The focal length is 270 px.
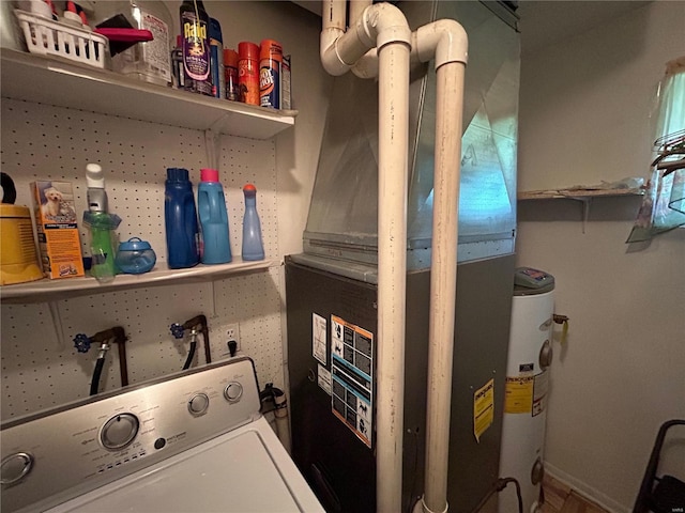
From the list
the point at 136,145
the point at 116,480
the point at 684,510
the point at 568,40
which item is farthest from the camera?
the point at 568,40

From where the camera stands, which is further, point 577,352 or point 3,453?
point 577,352

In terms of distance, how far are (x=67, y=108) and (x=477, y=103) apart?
1.25 meters

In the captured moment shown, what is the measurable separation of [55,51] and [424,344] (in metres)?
1.09

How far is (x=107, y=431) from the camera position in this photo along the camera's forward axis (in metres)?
0.69

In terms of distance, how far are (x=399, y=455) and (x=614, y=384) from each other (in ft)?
4.71

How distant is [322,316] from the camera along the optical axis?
0.90 m

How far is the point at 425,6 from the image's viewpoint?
81 centimetres

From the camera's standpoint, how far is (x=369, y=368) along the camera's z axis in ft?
2.38

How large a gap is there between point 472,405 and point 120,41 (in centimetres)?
147

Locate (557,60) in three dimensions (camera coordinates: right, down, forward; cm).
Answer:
(115, -105, 144)

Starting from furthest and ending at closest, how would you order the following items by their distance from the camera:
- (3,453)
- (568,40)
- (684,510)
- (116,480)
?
(568,40) > (684,510) > (116,480) > (3,453)

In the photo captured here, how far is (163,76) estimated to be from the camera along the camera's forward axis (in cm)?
67

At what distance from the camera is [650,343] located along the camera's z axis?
1.26 m

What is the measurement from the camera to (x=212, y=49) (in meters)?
0.77

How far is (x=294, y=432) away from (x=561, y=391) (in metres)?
1.54

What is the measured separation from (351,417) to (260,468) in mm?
281

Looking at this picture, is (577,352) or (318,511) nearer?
(318,511)

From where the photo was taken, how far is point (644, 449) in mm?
1308

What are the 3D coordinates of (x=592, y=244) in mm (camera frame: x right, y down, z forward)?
(1305, -64, 1397)

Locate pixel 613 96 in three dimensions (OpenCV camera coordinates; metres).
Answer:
(1.30, -0.77, 1.28)

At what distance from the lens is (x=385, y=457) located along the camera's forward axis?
2.23 feet

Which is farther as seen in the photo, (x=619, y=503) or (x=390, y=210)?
(x=619, y=503)
